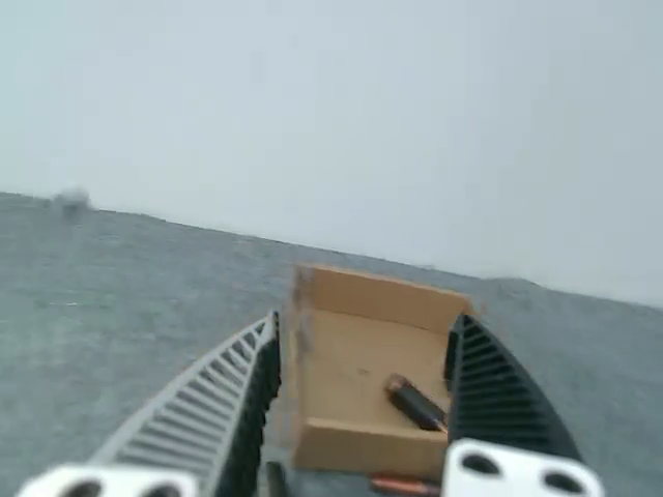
The camera is separated from the surface at (x=425, y=214) by 52.7cm.
Along the optical axis, the surface at (x=597, y=238) is offset behind the surface at (x=237, y=68) by 14.0cm.
Of the surface at (x=636, y=235) and the surface at (x=639, y=31), the camera is closer to the surface at (x=639, y=31).
The depth of the surface at (x=563, y=113) is 46.3cm.
The surface at (x=513, y=108) has a depth from the camera of 45.6cm.
distance from the surface at (x=639, y=31) to the surface at (x=636, y=235) is roughly 24.7cm
